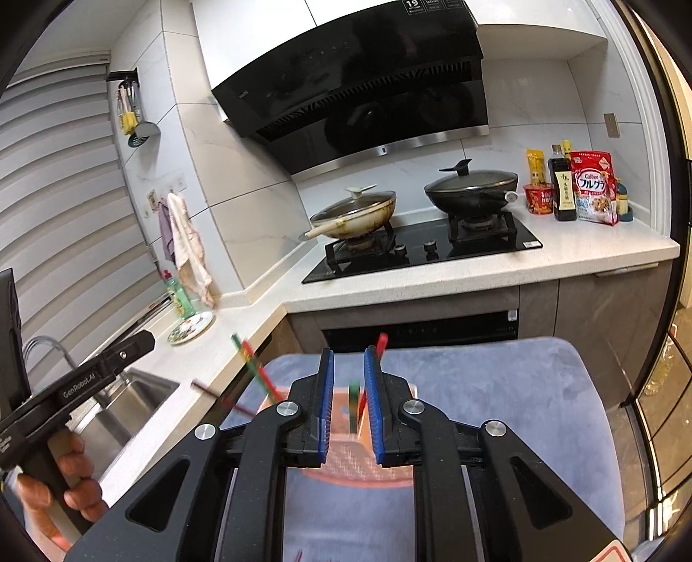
Question: Compare the spot at (288, 371) with the holder at (350, 458): which one is closer to the camera?
Answer: The holder at (350, 458)

Question: How much distance separates the camera from the spot at (154, 291)?
Answer: About 0.945 meters

Question: camera to the spot at (487, 148) distance pls
Answer: About 0.892 meters

Question: How far away from the viewer does the spot at (303, 250) sit?
Answer: About 1.216 meters

Question: How much distance separates the camera from the spot at (459, 148)?
Answer: About 0.933 meters

Question: From this vantage point, how far off is the spot at (361, 272)?
Answer: About 0.819 meters

Question: The spot at (123, 248) is how far from the camera?
Answer: About 0.814 meters

Question: What's the straight distance from the holder at (350, 458) over to the spot at (487, 148)?
Answer: About 1.158 meters

